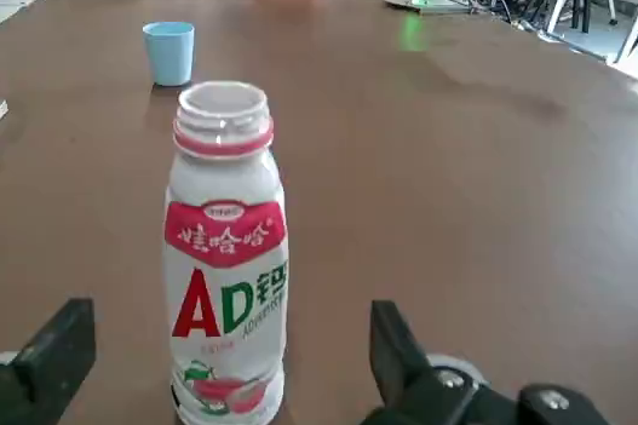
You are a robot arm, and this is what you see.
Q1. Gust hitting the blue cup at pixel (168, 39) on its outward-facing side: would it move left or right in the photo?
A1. right

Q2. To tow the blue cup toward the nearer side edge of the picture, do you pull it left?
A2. yes

